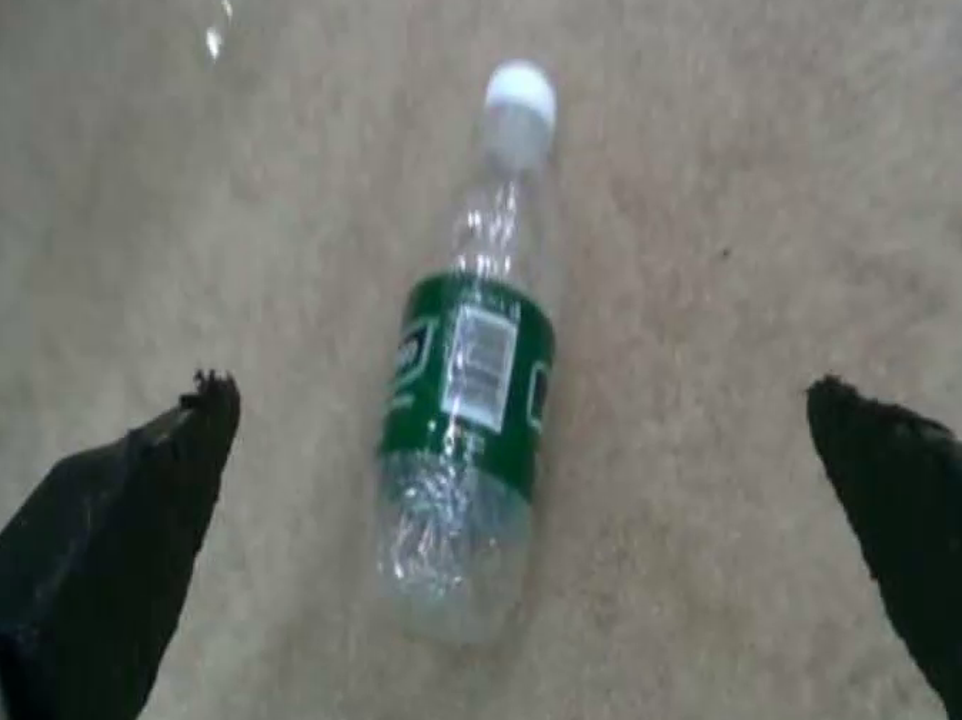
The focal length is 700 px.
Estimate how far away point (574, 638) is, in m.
0.28
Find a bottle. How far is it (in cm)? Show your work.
Location: (474, 358)
Endpoints: (401, 341), (551, 360)
Size in pixels = sqrt((551 - 401)^2 + (360 - 341)^2) = 151 px
Actual size: about 5.5 cm
Distance = focal length * actual size / size in pixels = 700 * 5.5 / 151 = 25.5 cm
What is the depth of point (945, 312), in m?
0.29
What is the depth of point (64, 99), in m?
0.39
